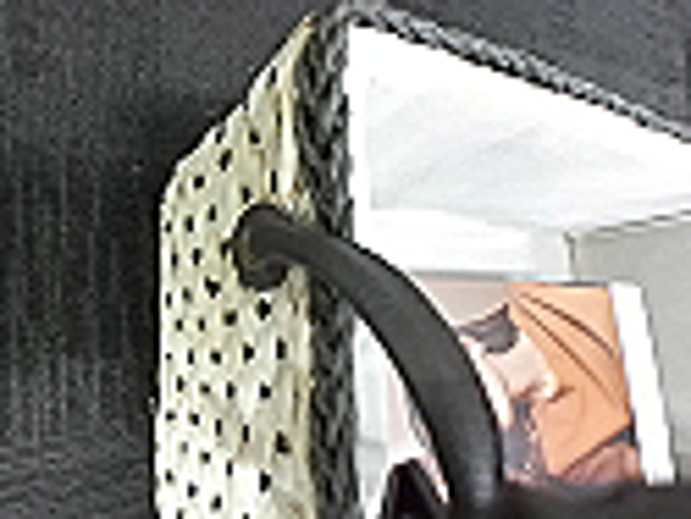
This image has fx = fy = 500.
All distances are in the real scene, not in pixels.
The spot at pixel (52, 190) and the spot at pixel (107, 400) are 0.124 metres apart.
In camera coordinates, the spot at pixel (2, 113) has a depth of 0.268 metres.
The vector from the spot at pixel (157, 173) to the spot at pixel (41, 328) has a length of 0.113 metres.
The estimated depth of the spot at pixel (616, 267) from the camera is 0.426 metres.
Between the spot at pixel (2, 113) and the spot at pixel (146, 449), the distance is 0.207 metres.
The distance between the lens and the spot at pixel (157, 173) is 0.313 metres.
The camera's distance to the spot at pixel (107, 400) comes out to 0.285 metres.
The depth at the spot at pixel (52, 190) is 0.278 metres.
